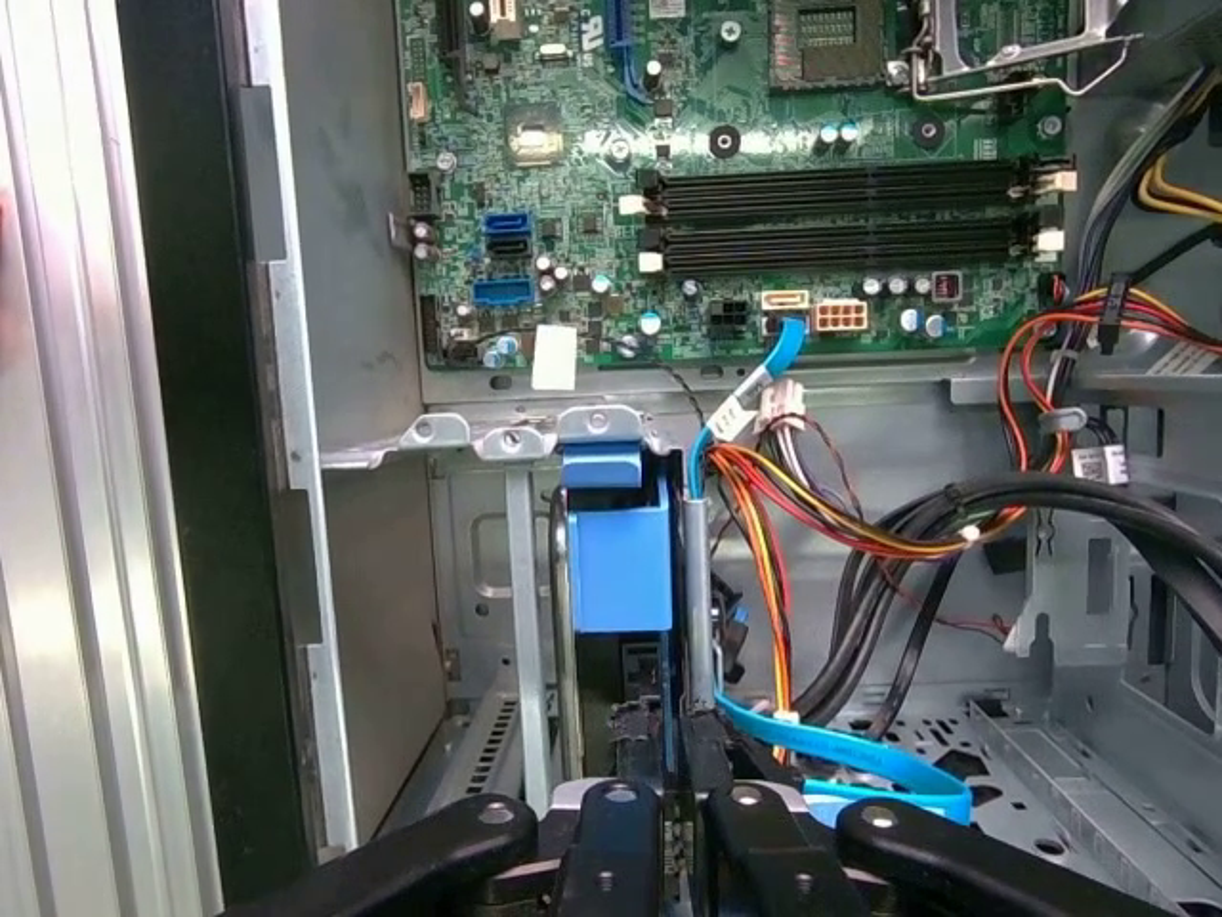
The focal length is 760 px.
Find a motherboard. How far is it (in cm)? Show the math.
Location: (659, 176)
Opposite edges: (405, 184), (1070, 184)
Size in pixels = 1070 - 405 = 665 px
Physical size ≈ 24.0 cm
Depth = focal length × physical size / size in pixels = 760 × 24.0 / 665 = 27.4 cm
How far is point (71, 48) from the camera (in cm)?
30.7
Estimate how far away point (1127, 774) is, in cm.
25.9
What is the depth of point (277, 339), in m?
0.148
